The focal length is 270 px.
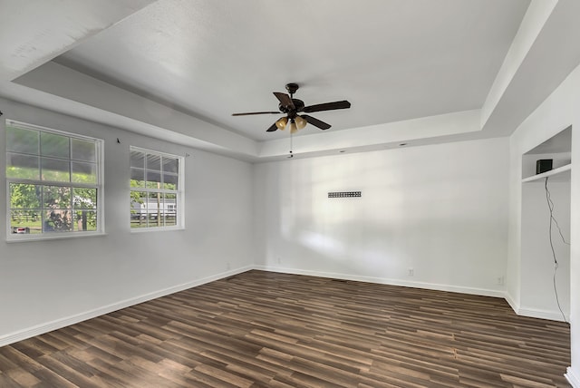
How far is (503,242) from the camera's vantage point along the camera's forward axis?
14.3 feet

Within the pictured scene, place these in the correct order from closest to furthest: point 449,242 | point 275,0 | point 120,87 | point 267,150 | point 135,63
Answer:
point 275,0 < point 135,63 < point 120,87 < point 449,242 < point 267,150

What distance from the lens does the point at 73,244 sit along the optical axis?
11.2ft

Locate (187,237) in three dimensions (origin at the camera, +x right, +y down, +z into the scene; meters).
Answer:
(-1.89, 0.79, 4.96)

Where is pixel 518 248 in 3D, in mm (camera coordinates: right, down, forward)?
(3171, 760, 3750)

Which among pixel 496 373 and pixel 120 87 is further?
pixel 120 87

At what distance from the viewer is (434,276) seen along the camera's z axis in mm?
4789

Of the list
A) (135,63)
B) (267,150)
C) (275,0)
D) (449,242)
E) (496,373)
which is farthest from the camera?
(267,150)

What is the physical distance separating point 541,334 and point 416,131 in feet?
10.0

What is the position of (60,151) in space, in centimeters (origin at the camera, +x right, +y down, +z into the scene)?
(-288, -53, 339)

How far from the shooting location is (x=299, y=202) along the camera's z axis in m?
6.09

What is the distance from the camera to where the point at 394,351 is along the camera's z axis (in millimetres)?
2678

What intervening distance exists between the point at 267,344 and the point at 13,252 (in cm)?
293

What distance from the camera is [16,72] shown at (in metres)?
2.30

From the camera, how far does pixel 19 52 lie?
200 cm

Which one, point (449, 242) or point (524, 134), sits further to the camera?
point (449, 242)

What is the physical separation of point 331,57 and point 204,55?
4.06ft

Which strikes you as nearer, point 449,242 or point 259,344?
point 259,344

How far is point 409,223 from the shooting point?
5004mm

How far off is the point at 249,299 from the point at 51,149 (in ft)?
10.9

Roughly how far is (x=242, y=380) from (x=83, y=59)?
132 inches

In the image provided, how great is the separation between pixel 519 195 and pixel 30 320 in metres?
6.32

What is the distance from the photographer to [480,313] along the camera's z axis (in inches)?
144
